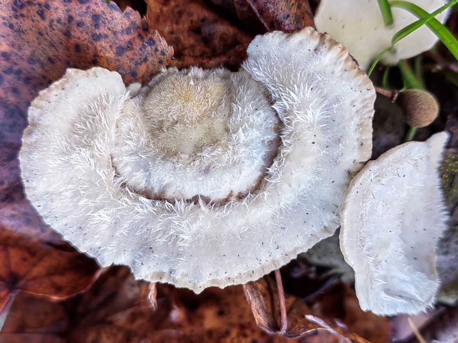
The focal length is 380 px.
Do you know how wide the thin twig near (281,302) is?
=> I'd say 0.1 cm.
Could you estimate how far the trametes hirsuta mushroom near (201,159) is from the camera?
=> It's about 5.6 cm away.
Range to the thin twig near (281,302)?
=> It's about 7.3 cm away.
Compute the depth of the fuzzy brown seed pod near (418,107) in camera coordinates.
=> The camera is 6.2 cm from the fuzzy brown seed pod near (418,107).
